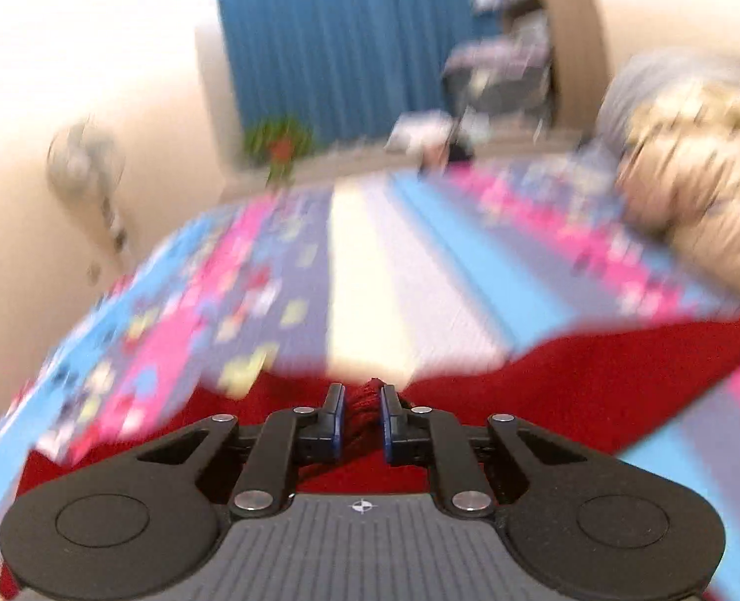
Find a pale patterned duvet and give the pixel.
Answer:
(688, 172)

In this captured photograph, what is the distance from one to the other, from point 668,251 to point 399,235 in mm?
560

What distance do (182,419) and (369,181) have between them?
3.770ft

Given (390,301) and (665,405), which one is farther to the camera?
(390,301)

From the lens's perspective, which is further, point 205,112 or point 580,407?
point 205,112

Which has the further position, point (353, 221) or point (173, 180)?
point (173, 180)

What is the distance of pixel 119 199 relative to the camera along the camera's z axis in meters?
1.586

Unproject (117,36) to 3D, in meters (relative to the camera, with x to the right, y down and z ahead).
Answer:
(-1.313, -1.395, 1.219)

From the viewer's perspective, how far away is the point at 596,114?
5.266 ft

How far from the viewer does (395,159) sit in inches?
68.55

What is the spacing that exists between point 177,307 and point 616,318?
0.715 meters

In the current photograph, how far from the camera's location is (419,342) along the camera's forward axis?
43.1 centimetres

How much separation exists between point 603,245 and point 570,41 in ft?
5.431

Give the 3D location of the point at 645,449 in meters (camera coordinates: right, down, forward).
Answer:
(0.234, 0.125, 0.230)

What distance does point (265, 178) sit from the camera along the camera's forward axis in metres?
1.726

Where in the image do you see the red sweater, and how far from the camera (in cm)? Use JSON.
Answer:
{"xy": [589, 385], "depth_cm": 28.6}

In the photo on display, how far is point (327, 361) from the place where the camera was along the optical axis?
1.399 feet

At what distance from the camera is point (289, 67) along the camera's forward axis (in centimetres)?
198.5

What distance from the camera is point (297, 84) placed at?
2046 mm
